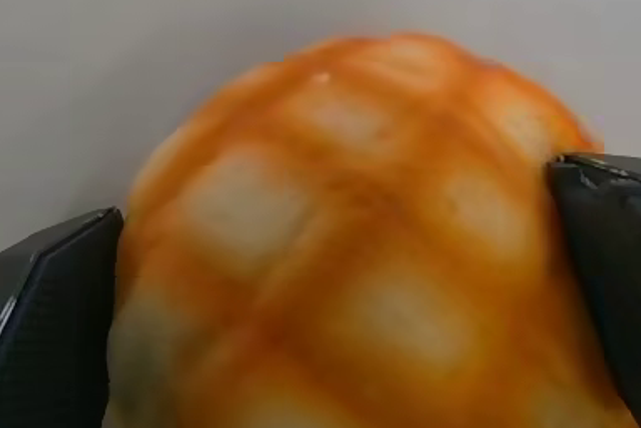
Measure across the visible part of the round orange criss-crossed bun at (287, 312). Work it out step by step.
Physical span ≈ 6.0 cm
Opposite edges: (109, 352), (562, 253)
Apparent span = √((562 - 109)² + (352 - 253)²) = 464 px
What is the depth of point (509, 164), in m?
0.087
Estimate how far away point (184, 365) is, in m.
0.075
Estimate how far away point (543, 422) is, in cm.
7.3
